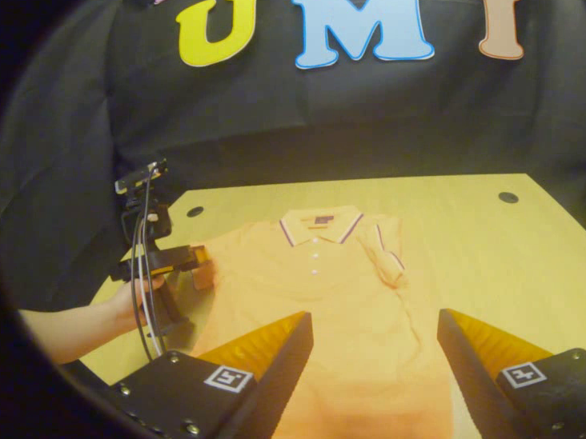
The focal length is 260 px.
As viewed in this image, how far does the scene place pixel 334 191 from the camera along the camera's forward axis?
25.03 inches

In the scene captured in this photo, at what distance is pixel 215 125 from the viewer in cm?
71.1

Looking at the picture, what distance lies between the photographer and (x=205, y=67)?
625mm

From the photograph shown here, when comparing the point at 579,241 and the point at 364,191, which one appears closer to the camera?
the point at 579,241

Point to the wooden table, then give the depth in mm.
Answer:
(540, 263), 278 mm

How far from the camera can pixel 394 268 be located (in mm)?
347

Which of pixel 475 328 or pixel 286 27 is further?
pixel 286 27

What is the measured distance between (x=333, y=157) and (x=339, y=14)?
0.461 m

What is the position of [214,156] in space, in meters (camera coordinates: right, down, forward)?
(-0.260, -0.215, 0.767)

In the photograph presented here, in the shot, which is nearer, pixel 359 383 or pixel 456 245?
pixel 359 383

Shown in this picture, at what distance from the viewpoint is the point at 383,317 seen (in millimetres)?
313

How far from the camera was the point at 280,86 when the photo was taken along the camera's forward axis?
0.609m

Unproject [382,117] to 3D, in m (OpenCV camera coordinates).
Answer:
(0.212, -0.297, 0.574)

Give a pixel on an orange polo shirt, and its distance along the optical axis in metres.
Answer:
(340, 327), 0.320 metres

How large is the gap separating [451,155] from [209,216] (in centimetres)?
66.8

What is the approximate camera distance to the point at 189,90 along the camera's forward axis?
0.677 metres

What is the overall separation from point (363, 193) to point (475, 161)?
34.0cm

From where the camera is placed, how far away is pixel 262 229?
1.783ft

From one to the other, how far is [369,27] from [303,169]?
479mm
